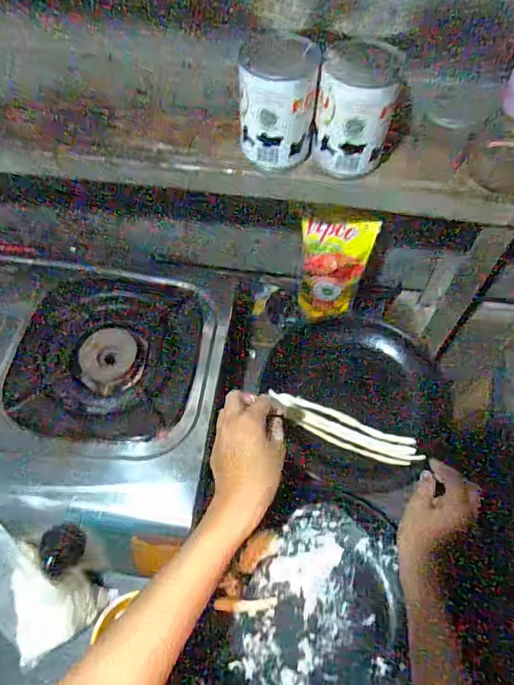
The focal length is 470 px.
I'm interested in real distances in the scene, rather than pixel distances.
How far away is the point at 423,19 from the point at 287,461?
0.495 meters

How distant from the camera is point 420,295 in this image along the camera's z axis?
603 mm

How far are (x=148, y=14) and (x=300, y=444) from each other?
0.527 metres

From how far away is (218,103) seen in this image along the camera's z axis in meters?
0.559

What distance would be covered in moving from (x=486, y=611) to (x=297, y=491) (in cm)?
25.1

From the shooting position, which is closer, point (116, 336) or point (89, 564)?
point (89, 564)

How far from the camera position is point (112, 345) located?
0.585m

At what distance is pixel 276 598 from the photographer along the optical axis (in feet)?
1.749

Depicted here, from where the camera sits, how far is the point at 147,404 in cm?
59.0

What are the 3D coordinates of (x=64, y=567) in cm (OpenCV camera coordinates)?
(-20.4, 23.8, 49.5)

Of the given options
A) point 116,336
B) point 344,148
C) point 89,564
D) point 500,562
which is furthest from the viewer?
point 116,336

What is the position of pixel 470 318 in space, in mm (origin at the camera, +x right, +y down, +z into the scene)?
(256, -28, 559)

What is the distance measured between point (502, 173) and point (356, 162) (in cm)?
16.9

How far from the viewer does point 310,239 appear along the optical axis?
1.966ft

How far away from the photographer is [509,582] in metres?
0.372

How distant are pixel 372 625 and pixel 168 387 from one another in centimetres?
36.1

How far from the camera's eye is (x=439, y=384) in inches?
22.46

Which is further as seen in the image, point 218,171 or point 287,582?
point 218,171

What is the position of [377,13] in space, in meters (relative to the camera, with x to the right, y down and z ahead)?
(0.111, -0.302, 0.429)

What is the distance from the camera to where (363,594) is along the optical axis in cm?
53.3

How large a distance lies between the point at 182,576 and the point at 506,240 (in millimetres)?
478

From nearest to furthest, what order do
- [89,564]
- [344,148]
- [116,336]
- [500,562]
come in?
[500,562] < [344,148] < [89,564] < [116,336]

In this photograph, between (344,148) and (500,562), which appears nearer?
(500,562)
